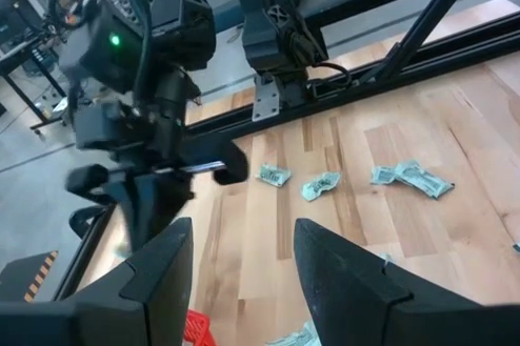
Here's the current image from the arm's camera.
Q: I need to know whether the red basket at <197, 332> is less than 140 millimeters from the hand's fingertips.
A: no
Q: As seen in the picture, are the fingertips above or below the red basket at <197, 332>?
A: above
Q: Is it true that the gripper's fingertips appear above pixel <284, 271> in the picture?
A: yes
